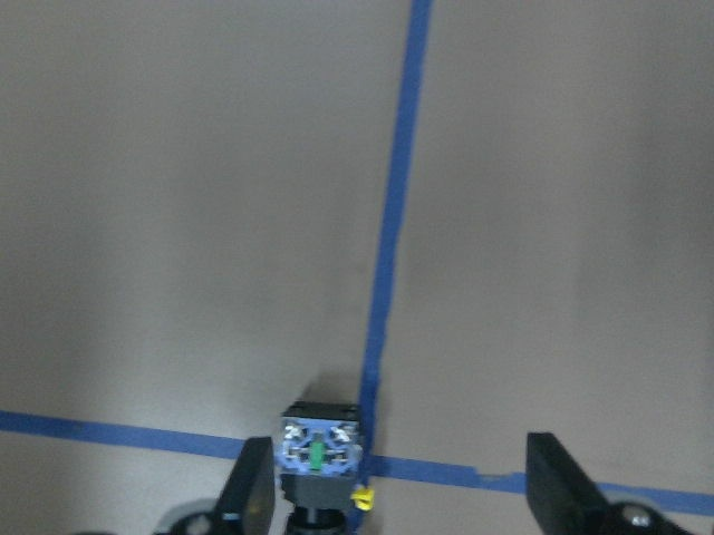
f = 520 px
[INFO] closer to camera (point 83,118 vs point 232,497): Point 232,497
[INFO] closer to camera (point 413,307 vs point 249,485): Point 249,485
[INFO] point 67,117 camera depth: 25 cm
[INFO] range to point 176,240: 25 cm
[INFO] sensor-to-point 579,427 distance: 23 cm
